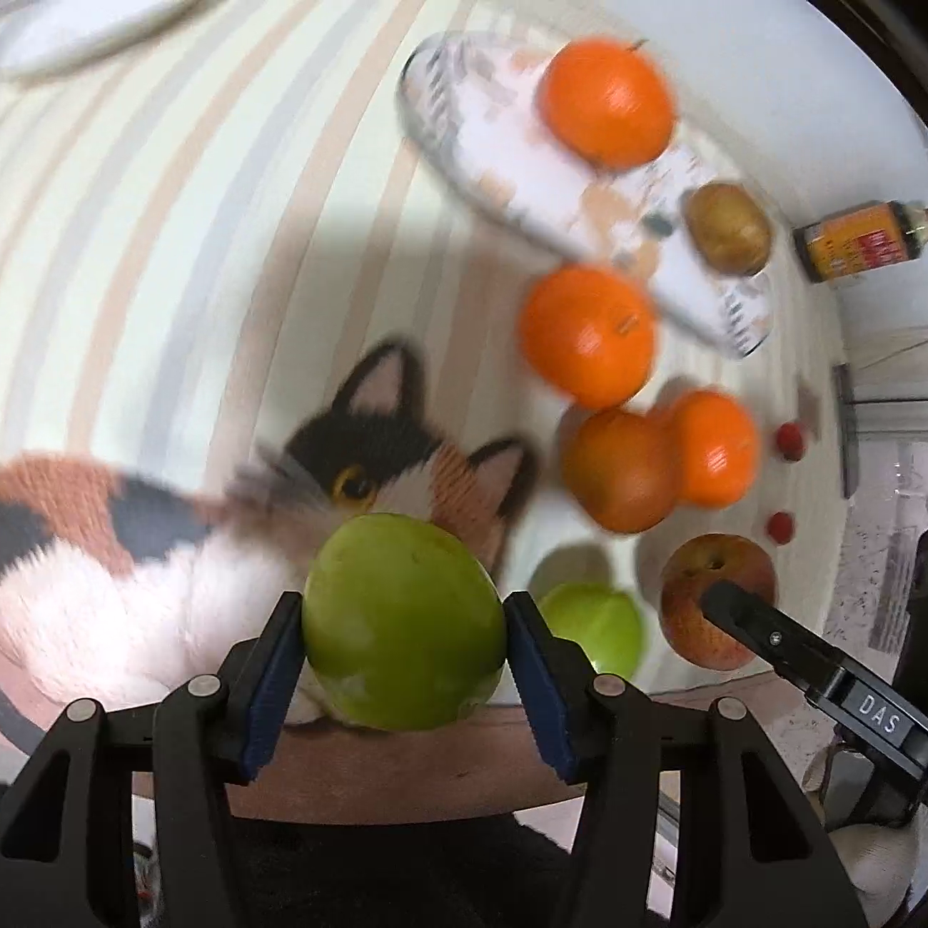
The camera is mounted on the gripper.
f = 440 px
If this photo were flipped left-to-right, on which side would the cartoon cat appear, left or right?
right

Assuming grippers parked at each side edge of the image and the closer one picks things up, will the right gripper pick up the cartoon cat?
no

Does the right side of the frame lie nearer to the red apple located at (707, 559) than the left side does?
yes

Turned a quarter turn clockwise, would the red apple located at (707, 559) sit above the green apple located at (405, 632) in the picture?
no

